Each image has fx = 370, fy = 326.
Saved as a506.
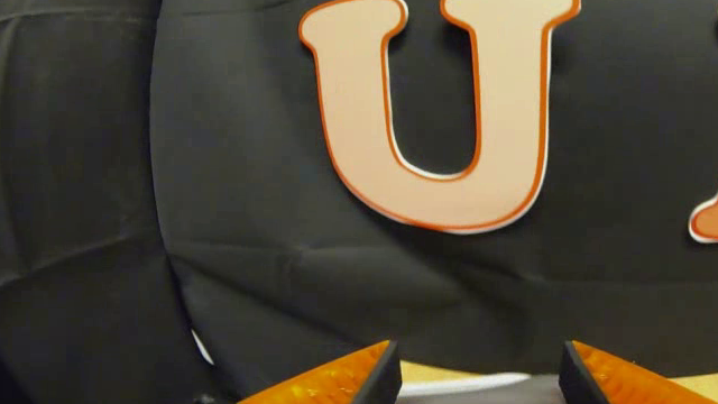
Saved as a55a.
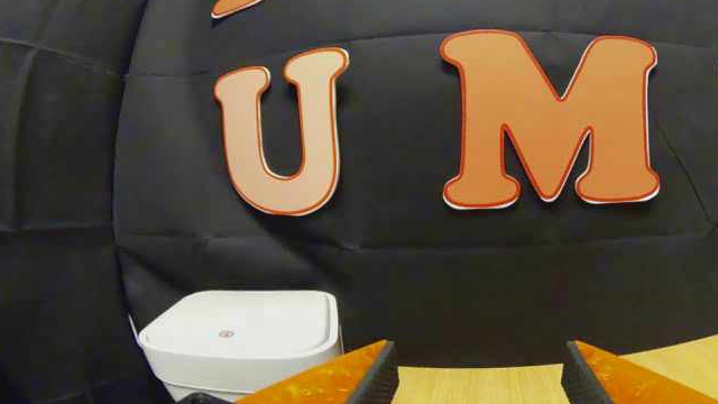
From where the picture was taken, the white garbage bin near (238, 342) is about 34 cm away.
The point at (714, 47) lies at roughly 35 cm from the camera.
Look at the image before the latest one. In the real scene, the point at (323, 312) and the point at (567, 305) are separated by 38 cm, point to point.
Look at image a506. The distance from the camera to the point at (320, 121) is 46 cm.
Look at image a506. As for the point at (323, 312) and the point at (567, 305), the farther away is the point at (323, 312).
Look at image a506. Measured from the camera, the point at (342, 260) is 51 cm away.
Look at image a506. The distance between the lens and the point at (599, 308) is 36 cm.
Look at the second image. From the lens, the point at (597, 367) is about 10 cm away.
